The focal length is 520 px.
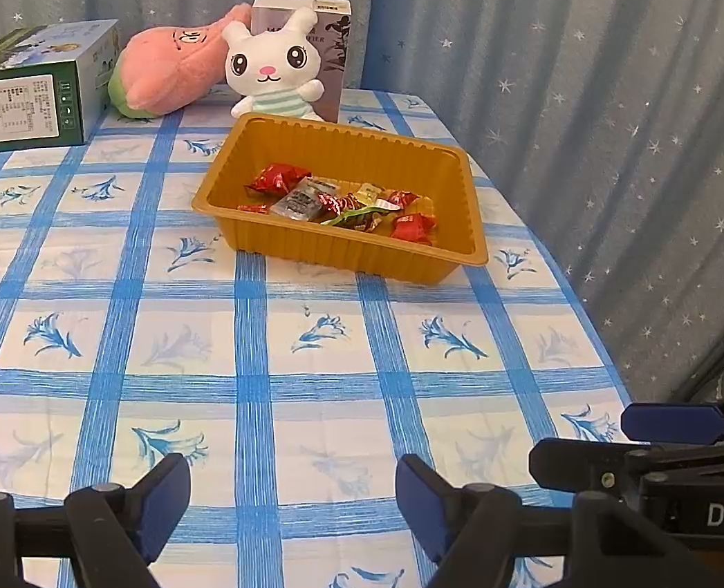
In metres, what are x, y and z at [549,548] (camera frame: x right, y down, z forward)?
(0.037, 0.046, 0.084)

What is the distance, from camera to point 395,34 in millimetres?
873

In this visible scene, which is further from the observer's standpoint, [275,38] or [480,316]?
[275,38]

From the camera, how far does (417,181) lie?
62.0cm

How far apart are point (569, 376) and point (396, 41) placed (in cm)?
70.0

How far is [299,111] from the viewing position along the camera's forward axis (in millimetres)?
631

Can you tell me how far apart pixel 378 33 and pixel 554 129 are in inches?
14.50

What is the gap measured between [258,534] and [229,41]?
59.9cm

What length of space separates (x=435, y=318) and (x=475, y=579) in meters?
0.424

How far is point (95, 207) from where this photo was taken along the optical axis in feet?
1.701

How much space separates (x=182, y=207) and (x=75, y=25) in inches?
18.72

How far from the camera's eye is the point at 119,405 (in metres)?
0.353

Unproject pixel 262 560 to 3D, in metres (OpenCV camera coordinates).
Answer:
(-0.060, 0.169, 0.292)

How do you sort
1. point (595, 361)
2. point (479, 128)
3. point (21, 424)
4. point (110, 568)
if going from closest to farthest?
point (110, 568) → point (21, 424) → point (595, 361) → point (479, 128)

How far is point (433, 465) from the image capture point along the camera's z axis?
368 mm

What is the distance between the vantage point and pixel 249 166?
1.909 feet

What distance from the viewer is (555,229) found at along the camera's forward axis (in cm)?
110.4

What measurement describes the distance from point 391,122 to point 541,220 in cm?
44.7

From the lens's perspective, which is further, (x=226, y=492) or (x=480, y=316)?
(x=480, y=316)

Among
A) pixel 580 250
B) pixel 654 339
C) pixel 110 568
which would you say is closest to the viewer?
pixel 110 568

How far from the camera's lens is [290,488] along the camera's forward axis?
33.4 centimetres

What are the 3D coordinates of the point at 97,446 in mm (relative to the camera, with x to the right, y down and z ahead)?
(-188, 107, 323)
